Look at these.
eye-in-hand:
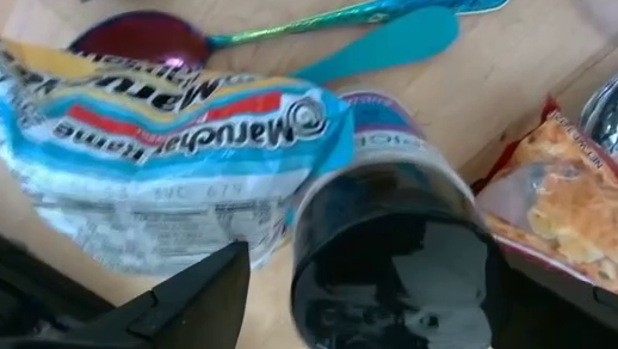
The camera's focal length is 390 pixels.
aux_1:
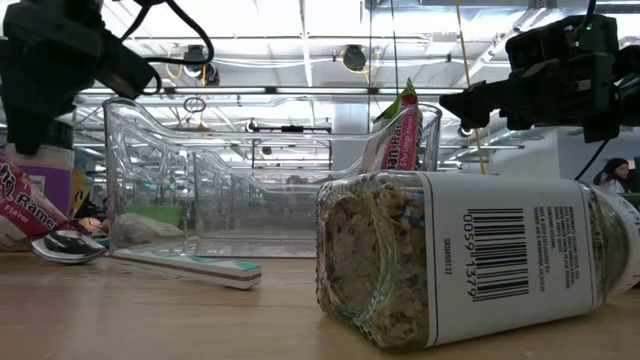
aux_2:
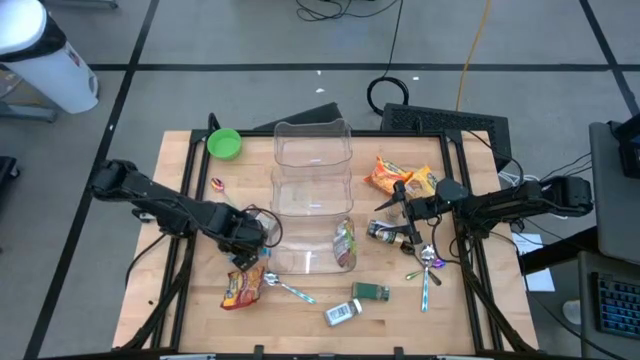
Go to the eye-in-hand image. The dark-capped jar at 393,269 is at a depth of 74 mm.
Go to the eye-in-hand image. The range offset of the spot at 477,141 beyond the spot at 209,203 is 83 mm.
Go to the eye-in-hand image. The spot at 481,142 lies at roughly 179 mm from the camera.
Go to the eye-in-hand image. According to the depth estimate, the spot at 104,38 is 148 mm from the camera.
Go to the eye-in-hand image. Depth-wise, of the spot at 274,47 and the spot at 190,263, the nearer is the spot at 190,263.
